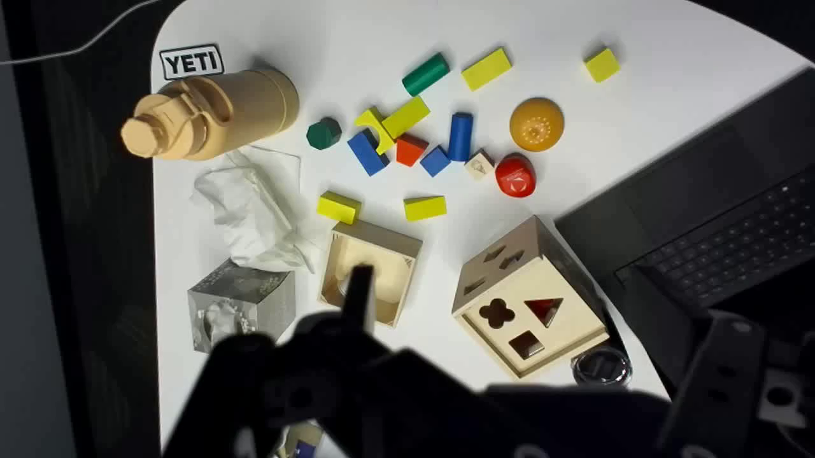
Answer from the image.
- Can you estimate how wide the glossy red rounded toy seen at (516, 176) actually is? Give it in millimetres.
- 50 millimetres
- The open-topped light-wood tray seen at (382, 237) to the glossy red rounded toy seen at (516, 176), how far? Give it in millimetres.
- 218 millimetres
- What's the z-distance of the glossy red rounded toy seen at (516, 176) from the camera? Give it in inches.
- 24.6 inches
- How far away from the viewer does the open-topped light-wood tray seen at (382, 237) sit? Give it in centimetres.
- 70.7 centimetres
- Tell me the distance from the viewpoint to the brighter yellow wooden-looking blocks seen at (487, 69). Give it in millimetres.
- 599 millimetres
